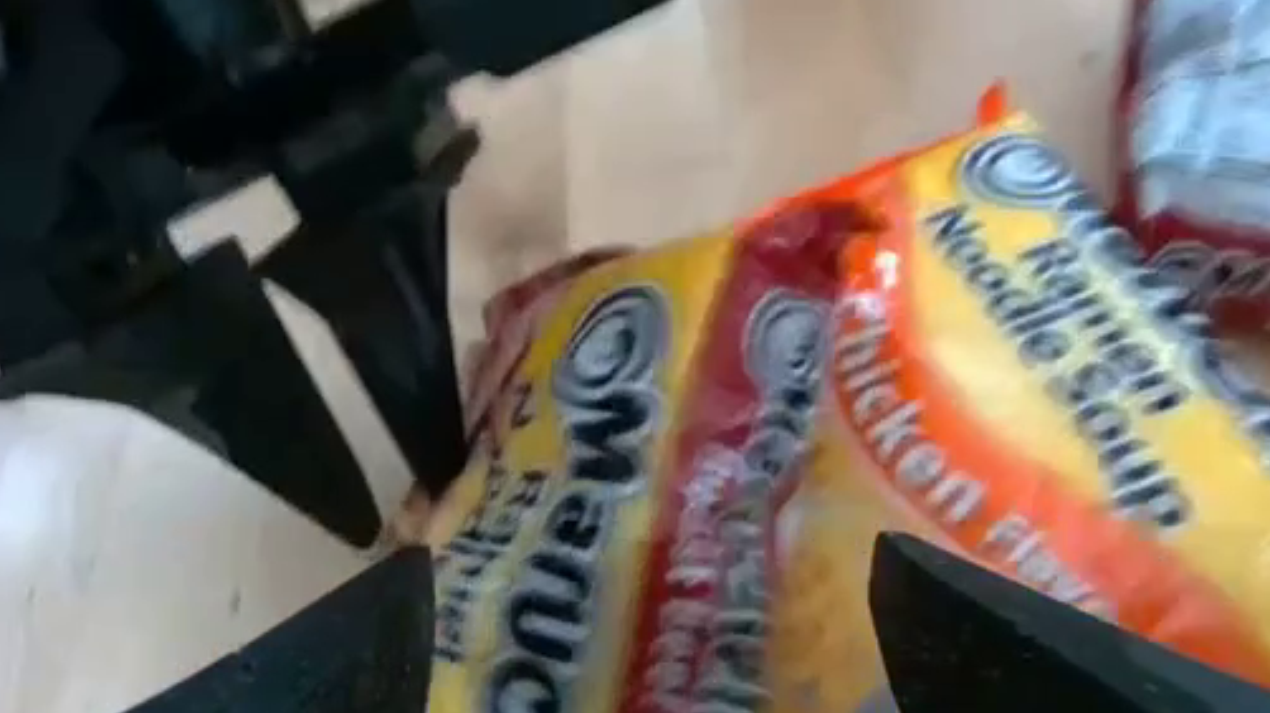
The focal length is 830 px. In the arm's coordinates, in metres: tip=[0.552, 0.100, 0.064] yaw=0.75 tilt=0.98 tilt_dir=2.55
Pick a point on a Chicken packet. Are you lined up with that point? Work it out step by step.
Chicken packet: at (1078, 428)
Spot straight below the gripper: (664, 617)
Error right in the image ~ 0.064 m
Error up in the image ~ 0.028 m
Image right, in the arm's axes = (cos(yaw), sin(yaw)) = (cos(0.75), sin(0.75)) = (0.732, 0.682)
Image up, in the arm's axes = (-sin(yaw), cos(yaw)) = (-0.682, 0.732)
Move = error right * image right + error up * image up = 0.064 * (0.732, 0.682) + 0.028 * (-0.682, 0.732) = (0.028, 0.064) m
Target = tip + move = (0.552, 0.100) + (0.028, 0.064) = (0.580, 0.164) m
Length of the move = sqrt(0.028**2 + 0.064**2) = 0.070 m
Lined up (within 0.02 m)? 0.070 >= 0.02, so no
